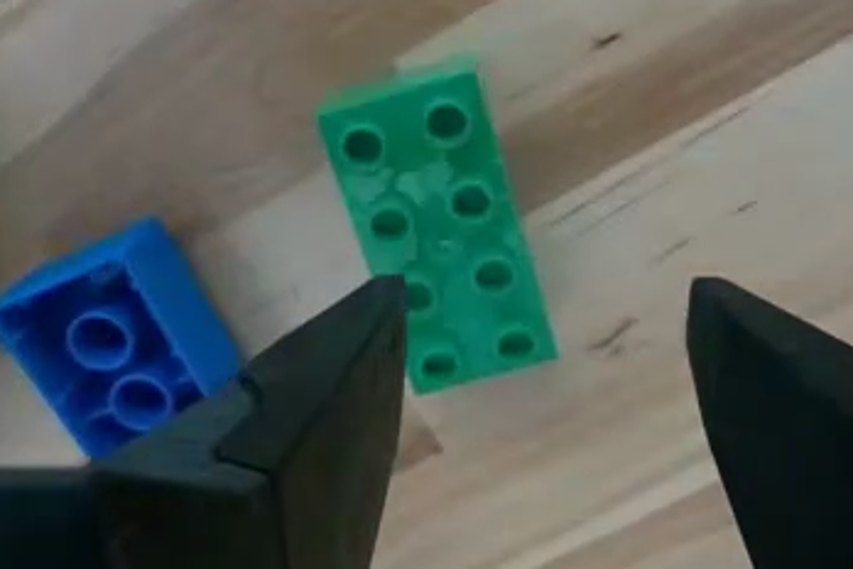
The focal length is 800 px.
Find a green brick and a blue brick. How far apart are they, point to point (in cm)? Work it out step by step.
Green brick: pixel (437, 224), depth ≈ 15.0 cm
Blue brick: pixel (113, 337), depth ≈ 15.8 cm
Gap in the image plane ≈ 6.9 cm
Depth gap = 15.8 - 15.0 = 0.8 cm
Distance = √(gap in the image plane² + depth gap²) = √(6.9² + 0.8²) = 6.9 cm
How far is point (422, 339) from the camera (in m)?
0.158
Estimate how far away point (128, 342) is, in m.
0.153
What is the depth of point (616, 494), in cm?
19.5
